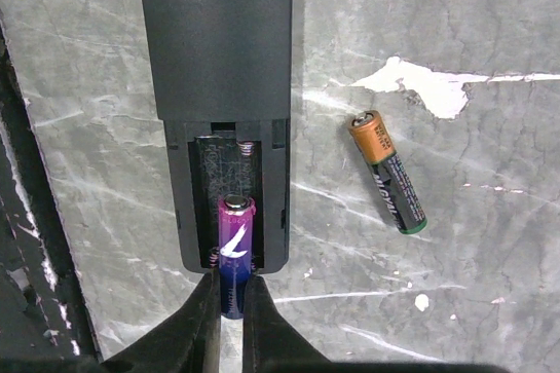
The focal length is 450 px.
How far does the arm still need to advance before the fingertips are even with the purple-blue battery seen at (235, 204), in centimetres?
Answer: 0.6 cm
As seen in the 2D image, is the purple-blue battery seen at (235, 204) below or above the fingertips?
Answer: above
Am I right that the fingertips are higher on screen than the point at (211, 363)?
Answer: yes
